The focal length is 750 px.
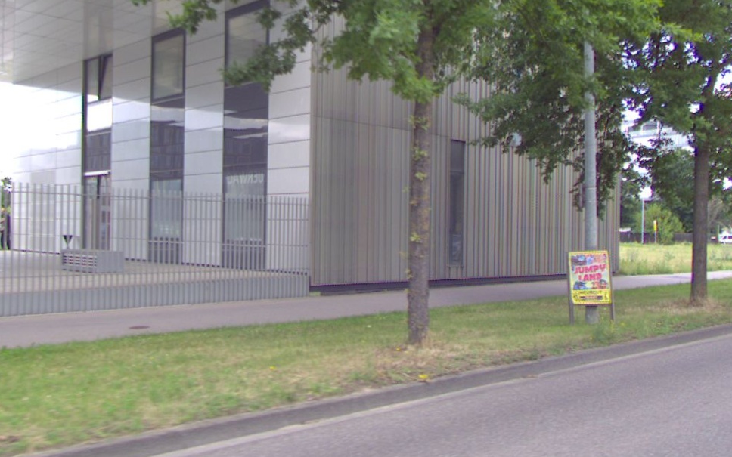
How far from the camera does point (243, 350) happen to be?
31.0 feet

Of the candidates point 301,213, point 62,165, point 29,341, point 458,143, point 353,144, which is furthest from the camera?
point 62,165

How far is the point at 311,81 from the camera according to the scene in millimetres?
17664

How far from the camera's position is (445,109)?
70.7ft

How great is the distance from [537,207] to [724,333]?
12.4 metres

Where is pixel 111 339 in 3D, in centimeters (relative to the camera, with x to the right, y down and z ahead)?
(-355, 150, 1010)

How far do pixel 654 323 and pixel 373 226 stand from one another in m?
8.03

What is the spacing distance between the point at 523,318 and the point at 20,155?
22484mm

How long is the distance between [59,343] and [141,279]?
566 cm

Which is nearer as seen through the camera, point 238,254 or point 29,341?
point 29,341

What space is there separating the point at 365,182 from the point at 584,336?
9069mm

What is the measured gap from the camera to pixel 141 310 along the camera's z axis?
534 inches

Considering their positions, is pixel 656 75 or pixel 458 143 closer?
pixel 656 75

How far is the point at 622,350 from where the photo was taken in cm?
1046

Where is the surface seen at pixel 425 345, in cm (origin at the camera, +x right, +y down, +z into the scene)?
(70, 138, 940)

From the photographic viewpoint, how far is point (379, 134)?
19419 millimetres

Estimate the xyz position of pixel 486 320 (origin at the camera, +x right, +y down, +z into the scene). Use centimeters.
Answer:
(211, 158, 1391)

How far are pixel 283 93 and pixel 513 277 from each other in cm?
997

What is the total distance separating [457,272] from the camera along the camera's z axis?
2209 cm

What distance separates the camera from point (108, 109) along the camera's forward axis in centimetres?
2411

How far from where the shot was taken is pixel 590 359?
9.78 metres

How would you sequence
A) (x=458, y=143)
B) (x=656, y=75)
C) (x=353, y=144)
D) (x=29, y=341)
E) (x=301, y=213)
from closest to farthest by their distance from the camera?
(x=29, y=341) < (x=656, y=75) < (x=301, y=213) < (x=353, y=144) < (x=458, y=143)

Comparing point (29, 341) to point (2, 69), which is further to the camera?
point (2, 69)
